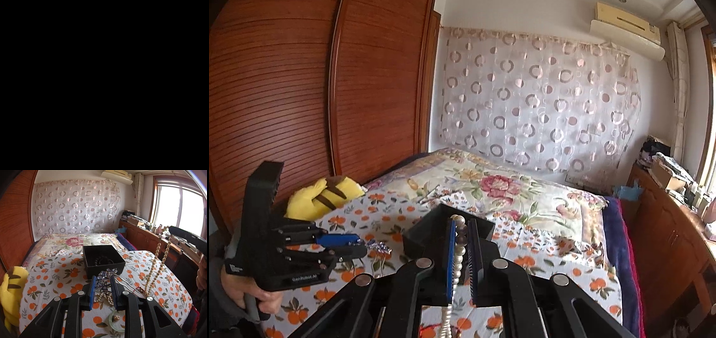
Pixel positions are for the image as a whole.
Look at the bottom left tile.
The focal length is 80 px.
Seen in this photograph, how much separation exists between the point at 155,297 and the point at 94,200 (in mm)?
2148

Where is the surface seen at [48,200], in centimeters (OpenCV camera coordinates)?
(-131.8, -138.0, 117.1)

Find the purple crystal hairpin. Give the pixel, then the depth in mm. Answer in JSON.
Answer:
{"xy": [105, 280], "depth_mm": 124}

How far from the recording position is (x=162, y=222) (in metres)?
1.378

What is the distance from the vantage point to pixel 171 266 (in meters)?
1.078

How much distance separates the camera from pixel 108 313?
0.545 ft

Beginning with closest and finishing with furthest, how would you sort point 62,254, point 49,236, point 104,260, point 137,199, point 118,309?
point 118,309
point 104,260
point 62,254
point 49,236
point 137,199

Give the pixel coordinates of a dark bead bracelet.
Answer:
(103, 260)

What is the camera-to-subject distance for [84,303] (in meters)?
0.067

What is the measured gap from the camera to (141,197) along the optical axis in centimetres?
154.1

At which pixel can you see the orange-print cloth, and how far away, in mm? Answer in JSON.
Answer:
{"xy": [51, 273], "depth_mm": 243}

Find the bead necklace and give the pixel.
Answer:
(157, 255)

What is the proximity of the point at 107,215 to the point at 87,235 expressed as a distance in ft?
3.541

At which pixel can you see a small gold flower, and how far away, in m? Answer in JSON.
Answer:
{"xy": [115, 317], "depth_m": 0.154}

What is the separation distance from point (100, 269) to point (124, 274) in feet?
0.345

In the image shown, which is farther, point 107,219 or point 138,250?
point 107,219

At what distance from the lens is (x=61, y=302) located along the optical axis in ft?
0.204

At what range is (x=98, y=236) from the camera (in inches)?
51.10

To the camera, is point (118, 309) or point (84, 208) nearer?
point (118, 309)

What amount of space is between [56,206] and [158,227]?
7.653 feet

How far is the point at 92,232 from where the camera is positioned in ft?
6.971

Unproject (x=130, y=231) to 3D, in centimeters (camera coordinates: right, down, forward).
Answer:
(67.4, -64.7, 181.5)
